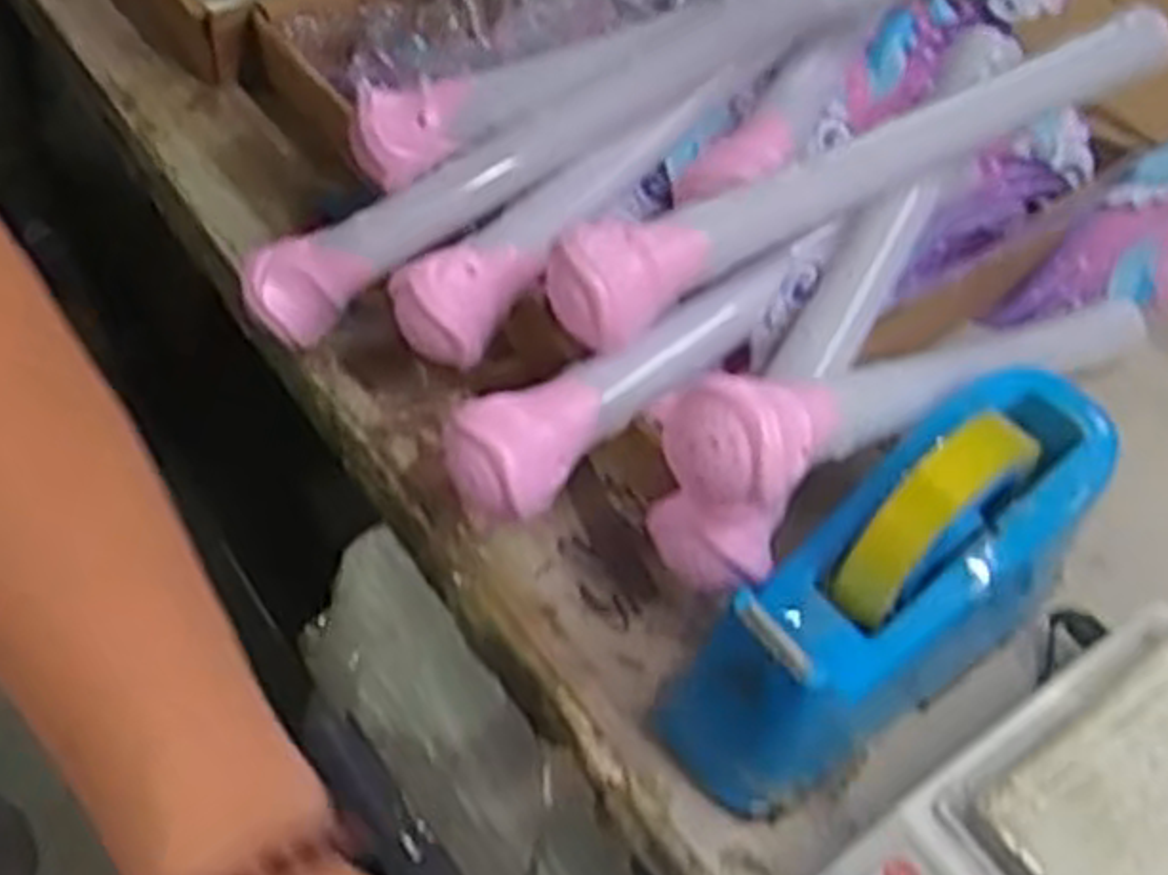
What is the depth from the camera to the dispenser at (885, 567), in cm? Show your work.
Edges: (690, 779), (1099, 405)
True size across the view ≈ 22.4 cm
Size in pixels = sqrt((1099 - 690)^2 + (779 - 405)^2) = 554 px
Focal length ≈ 1280 px
Distance from the camera = focal length * true size / size in pixels = 1280 * 22.4 / 554 = 51.8 cm
